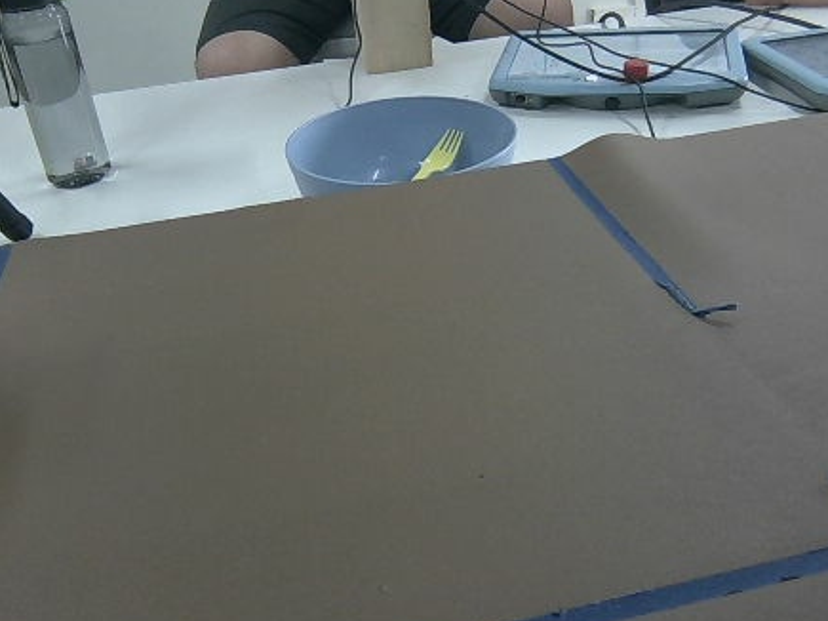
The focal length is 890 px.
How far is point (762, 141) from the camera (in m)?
0.507
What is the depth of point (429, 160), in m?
0.708
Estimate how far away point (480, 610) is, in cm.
34.3
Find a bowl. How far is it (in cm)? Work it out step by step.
Pixel: (374, 143)
Endpoints: (288, 156), (512, 123)
Span in the image = sqrt((512 - 288)^2 + (156 - 123)^2) = 226 px
Real span: about 17.6 cm
Depth = focal length * real span / span in the image = 890 * 17.6 / 226 = 69.3 cm
